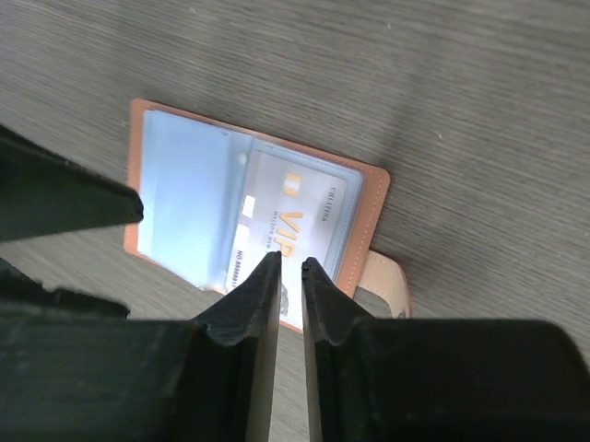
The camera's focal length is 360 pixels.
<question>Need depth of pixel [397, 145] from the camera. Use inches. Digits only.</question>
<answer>6.5</answer>
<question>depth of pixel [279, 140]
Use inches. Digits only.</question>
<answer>7.4</answer>
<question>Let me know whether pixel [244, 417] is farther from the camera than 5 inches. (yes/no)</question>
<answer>no</answer>
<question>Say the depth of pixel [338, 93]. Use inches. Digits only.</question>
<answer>6.7</answer>
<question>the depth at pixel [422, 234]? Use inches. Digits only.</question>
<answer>6.7</answer>
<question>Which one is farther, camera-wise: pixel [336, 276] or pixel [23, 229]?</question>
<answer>pixel [336, 276]</answer>
